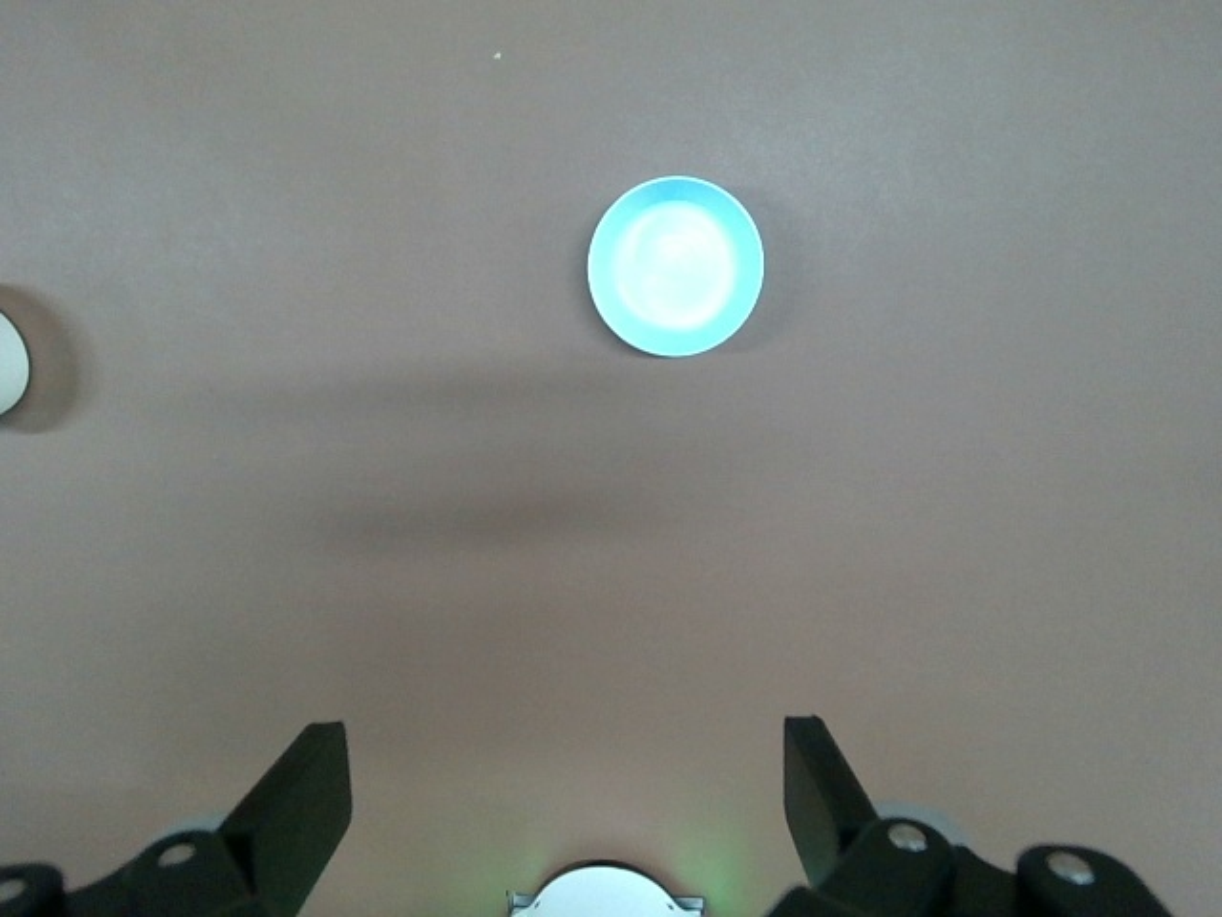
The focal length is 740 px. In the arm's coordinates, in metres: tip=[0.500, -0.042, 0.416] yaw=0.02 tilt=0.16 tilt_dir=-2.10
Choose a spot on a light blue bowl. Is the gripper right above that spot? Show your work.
Light blue bowl: at (676, 249)
Spot straight below the gripper: (640, 402)
Offset right in the image ≈ 0.026 m
Offset up in the image ≈ 0.114 m
Image right, in the arm's axes = (cos(yaw), sin(yaw)) = (cos(0.02), sin(0.02)) = (1.000, 0.020)
Image up, in the arm's axes = (-sin(yaw), cos(yaw)) = (-0.020, 1.000)
Move = offset right * image right + offset up * image up = 0.026 * (1.000, 0.020) + 0.114 * (-0.020, 1.000) = (0.024, 0.115) m
New position = tip + move = (0.500, -0.042) + (0.024, 0.115) = (0.524, 0.073) m
Distance to move = sqrt(0.024^2 + 0.115^2) = 0.117 m
Lined up (within 0.02 m)? 0.117 >= 0.02, so no
